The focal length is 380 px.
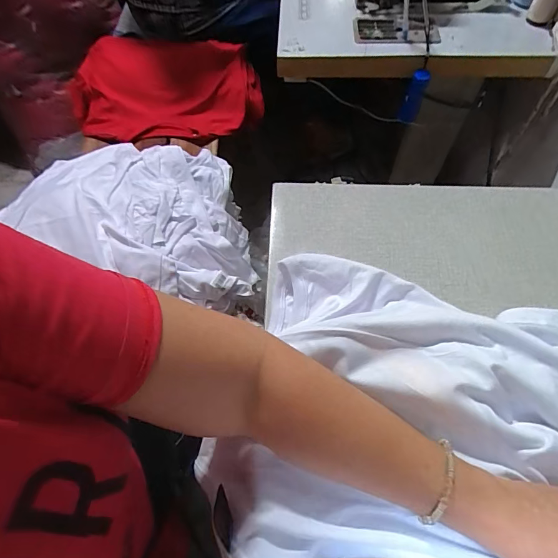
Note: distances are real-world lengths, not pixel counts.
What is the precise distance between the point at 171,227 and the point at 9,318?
481 mm

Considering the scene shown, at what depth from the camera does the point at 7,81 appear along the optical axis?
123.1 cm

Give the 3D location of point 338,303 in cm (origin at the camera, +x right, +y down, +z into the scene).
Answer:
(6.2, 2.6, 39.3)

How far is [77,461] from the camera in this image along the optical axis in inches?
9.66

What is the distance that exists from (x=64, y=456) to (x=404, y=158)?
36.59 inches

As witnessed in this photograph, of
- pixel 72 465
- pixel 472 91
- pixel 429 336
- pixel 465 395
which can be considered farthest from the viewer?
pixel 472 91

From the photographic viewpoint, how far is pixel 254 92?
0.99 metres

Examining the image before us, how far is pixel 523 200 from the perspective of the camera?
1.562 feet

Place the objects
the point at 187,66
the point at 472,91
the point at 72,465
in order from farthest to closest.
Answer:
the point at 187,66 → the point at 472,91 → the point at 72,465

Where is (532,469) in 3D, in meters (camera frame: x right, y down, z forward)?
(0.206, 0.154, 0.307)

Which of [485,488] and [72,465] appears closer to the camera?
[72,465]

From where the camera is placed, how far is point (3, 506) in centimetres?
20.6

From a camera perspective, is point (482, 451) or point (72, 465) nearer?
point (72, 465)

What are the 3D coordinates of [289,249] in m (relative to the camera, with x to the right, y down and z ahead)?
(0.012, -0.035, 0.446)

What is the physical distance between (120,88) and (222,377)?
3.168 ft

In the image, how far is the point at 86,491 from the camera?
25.4 cm

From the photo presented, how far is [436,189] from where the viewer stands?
49.3 centimetres

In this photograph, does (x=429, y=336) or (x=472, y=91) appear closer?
(x=429, y=336)

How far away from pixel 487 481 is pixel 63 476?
30.0 cm

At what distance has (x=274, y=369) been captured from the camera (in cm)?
28.1

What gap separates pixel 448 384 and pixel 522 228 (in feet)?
0.81

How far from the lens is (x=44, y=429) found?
0.22 metres

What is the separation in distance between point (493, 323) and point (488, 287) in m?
0.08
